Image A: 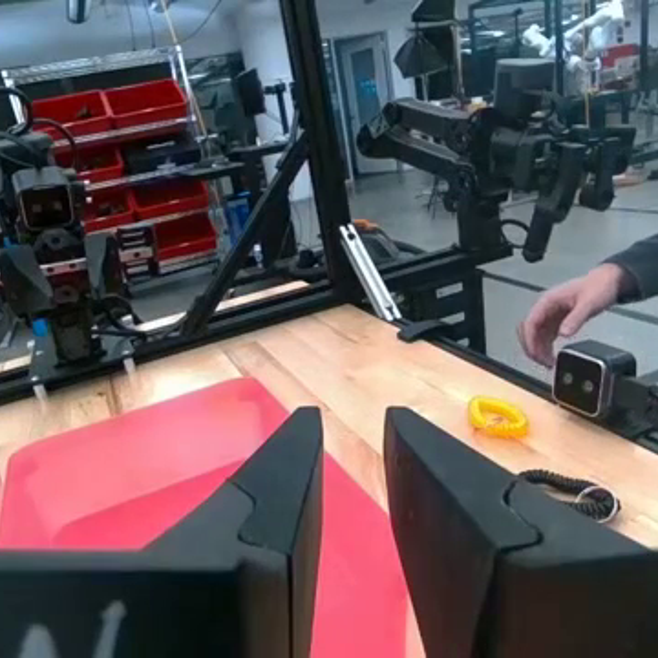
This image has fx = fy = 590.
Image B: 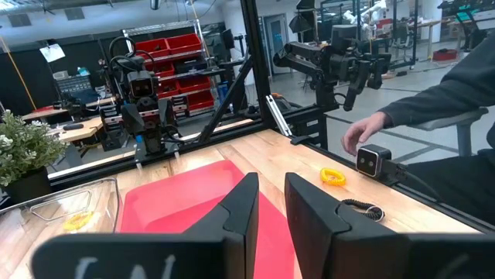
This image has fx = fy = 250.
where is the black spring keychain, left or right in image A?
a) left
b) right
b)
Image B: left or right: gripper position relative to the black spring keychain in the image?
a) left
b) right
a)
